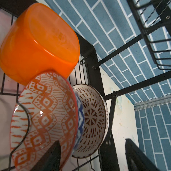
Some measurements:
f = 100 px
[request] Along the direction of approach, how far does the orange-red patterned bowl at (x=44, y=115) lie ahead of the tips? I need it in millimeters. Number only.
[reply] 58
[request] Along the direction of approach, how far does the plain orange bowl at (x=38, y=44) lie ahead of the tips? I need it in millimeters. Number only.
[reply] 63
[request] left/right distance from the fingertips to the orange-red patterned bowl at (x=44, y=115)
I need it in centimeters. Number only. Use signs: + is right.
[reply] -7.4
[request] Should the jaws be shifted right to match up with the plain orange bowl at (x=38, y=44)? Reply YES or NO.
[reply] NO
